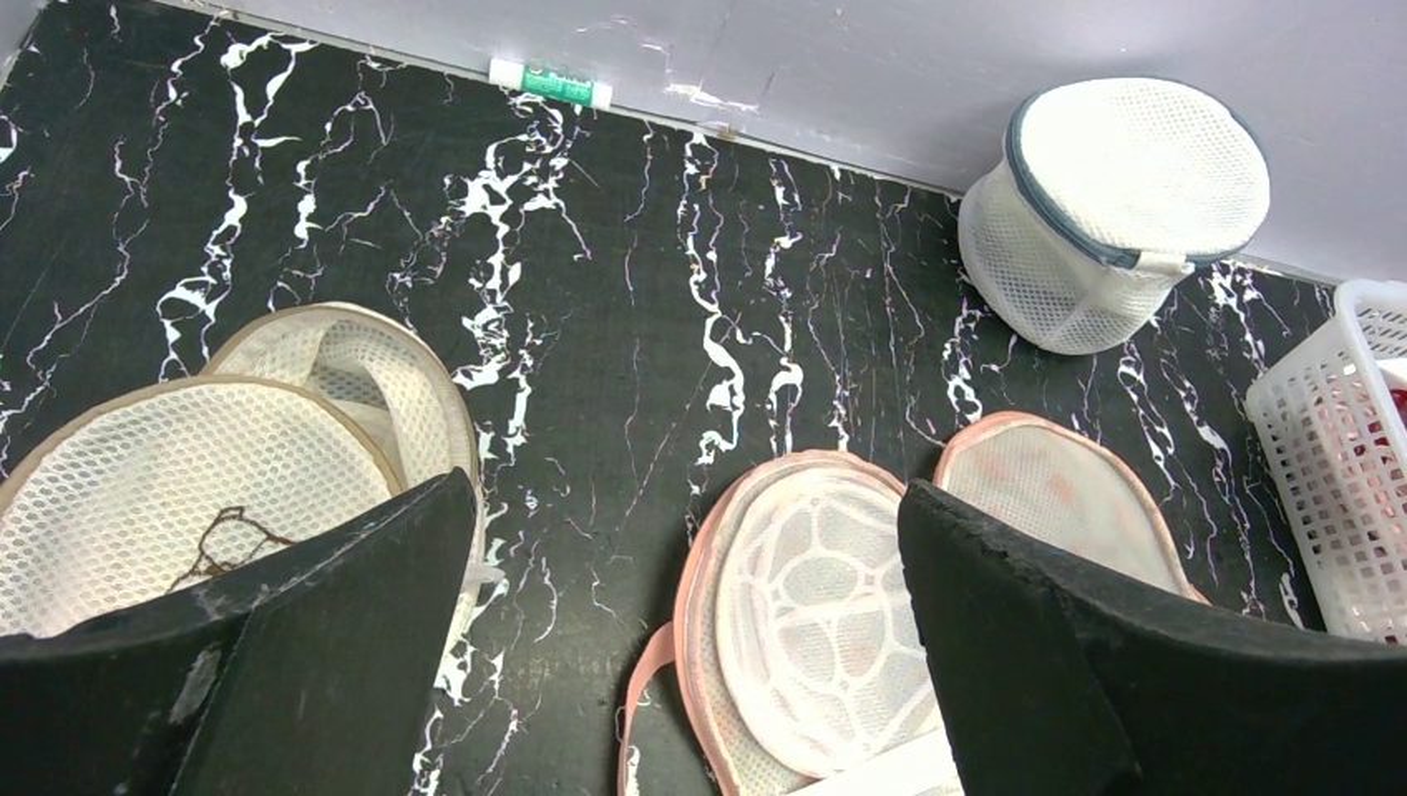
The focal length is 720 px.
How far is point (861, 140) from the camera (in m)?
0.53
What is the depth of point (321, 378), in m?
0.33
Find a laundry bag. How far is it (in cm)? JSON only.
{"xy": [1120, 199], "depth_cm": 42.2}
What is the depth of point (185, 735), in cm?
6.7
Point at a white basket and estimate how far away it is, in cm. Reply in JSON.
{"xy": [1321, 410], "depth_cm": 48.0}
